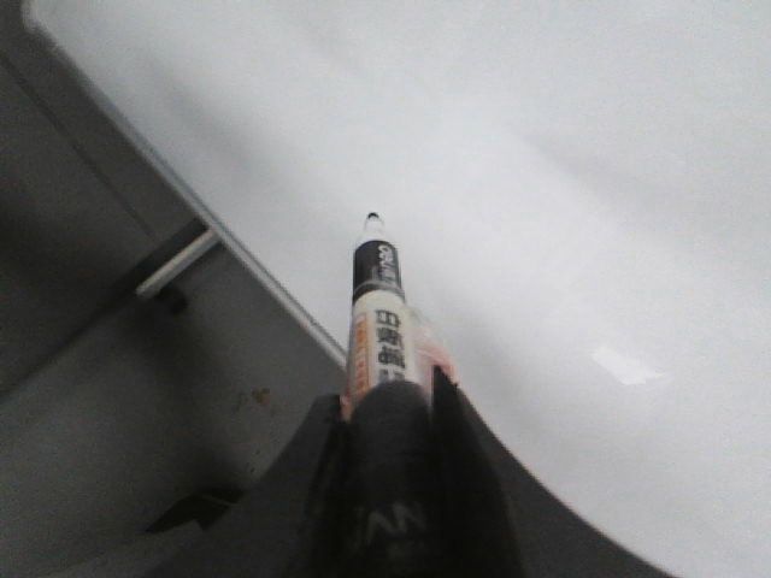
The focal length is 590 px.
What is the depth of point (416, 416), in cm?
10.0
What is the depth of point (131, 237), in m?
1.252
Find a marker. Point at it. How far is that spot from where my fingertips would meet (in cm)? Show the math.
Where the fingertips would meet: pixel (397, 438), depth ≈ 11.7 cm
Marker: pixel (381, 348), depth ≈ 13.2 cm
Ahead = object depth − fingertip depth = 13.2 − 11.7 = 1.5 cm
Right of the fingertips ≈ -0.3 cm
Down from the fingertips ≈ -1.6 cm
Straight-line distance = √(ahead² + right² + down²) = √(1.5² + (-0.3)² + (-1.6)²) = 2.2 cm
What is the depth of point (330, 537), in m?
0.068
